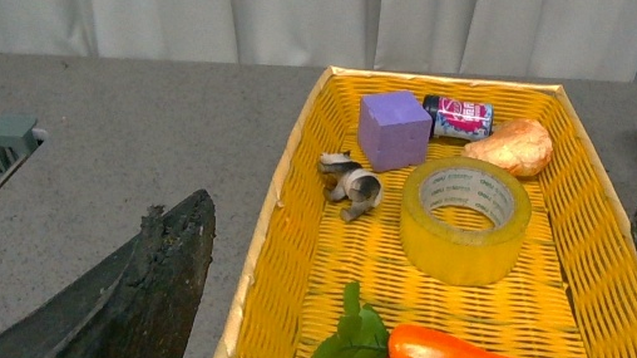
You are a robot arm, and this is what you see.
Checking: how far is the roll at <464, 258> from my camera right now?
approx. 39.1 cm
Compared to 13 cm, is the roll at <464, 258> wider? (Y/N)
N
